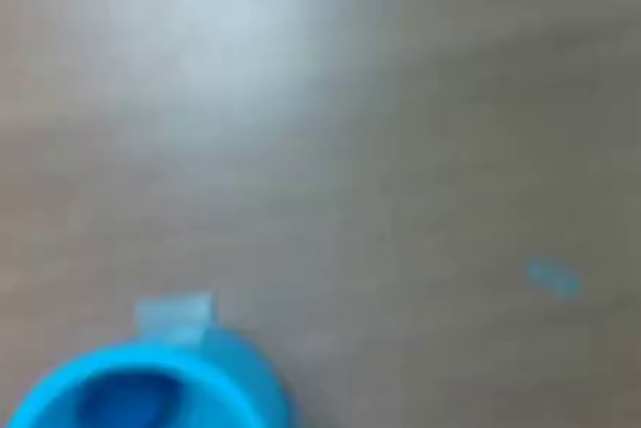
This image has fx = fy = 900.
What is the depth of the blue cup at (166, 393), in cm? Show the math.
Actual size ≈ 10.3 cm
Endpoints: (28, 393), (287, 393)
Apparent size = 287 - 28 = 259 px
Distance from the camera = focal length × actual size / apparent size = 900 × 10.3 / 259 = 35.8 cm
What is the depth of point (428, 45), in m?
0.379
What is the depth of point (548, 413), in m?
0.386
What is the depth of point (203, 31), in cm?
37.8
